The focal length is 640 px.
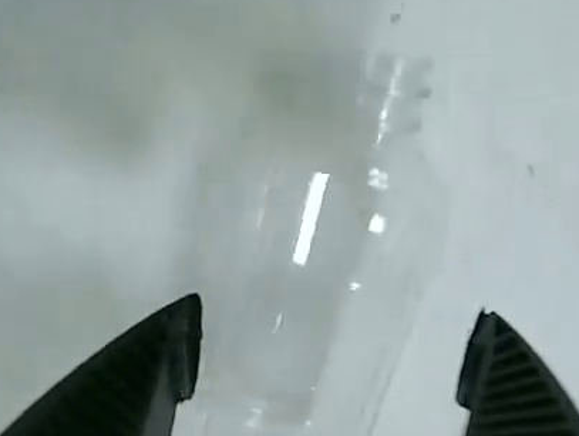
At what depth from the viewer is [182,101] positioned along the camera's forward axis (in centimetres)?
14.9

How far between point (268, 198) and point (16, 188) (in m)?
0.062

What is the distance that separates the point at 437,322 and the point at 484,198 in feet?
0.116

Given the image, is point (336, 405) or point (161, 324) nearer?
point (161, 324)

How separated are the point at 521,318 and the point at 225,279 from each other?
0.259 feet

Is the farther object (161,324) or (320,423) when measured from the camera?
(320,423)

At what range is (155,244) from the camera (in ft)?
0.530

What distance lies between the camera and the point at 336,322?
0.171m

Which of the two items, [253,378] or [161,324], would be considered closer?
[161,324]

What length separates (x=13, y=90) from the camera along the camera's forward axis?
14.7 centimetres

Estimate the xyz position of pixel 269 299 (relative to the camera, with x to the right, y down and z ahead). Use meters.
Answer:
(-0.005, 0.022, 0.168)

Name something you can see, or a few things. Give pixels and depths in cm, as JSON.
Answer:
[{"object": "bare bottle", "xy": [326, 240], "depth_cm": 16.2}]

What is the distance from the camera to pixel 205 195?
15.7cm

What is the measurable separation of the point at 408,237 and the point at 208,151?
0.054 meters

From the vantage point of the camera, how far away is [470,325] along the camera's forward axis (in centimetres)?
17.2

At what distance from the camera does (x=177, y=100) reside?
14.9cm

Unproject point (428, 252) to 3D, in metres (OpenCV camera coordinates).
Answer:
(0.035, 0.009, 0.165)

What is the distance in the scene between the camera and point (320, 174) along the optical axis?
15.6 centimetres
